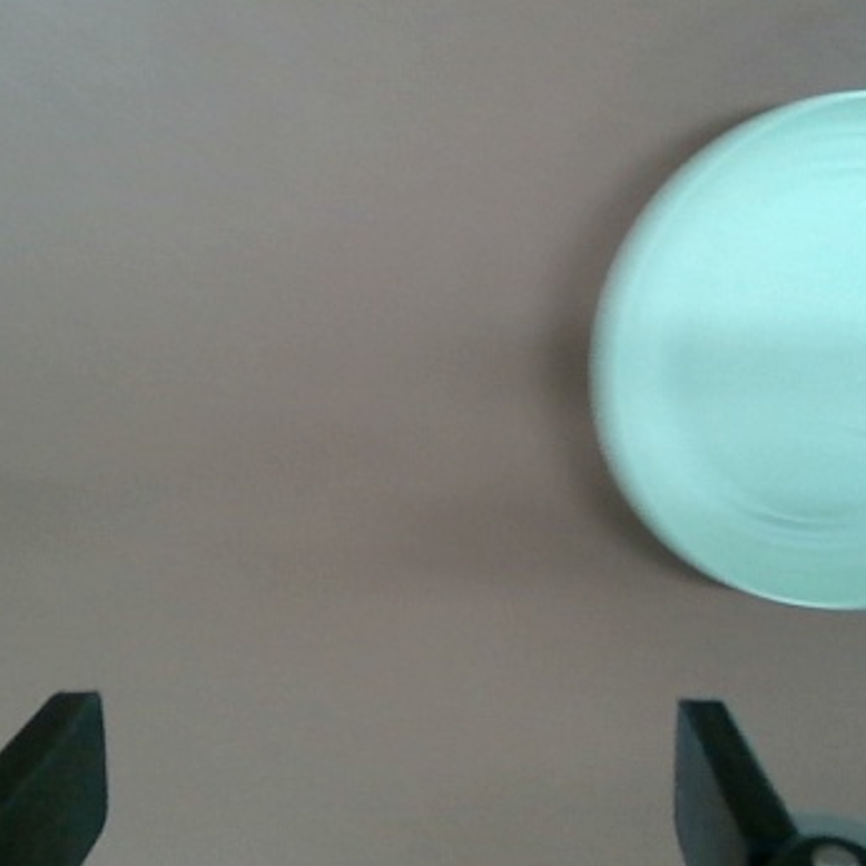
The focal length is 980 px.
Q1. Tell me the sideways distance I'd have to cover to line up with the plate located at (862, 345).
(A) 7.5 inches to the right
(B) 7.5 inches to the left
A1. A

Q2. After going 20 inches forward, am I still short of the plate located at (862, 345)?
(A) No
(B) Yes
A2. A

Q3. For alignment with the plate located at (862, 345), how much vertical motion in the tool frame does the gripper need?
(A) 1.5 inches up
(B) 1.5 inches down
A3. A

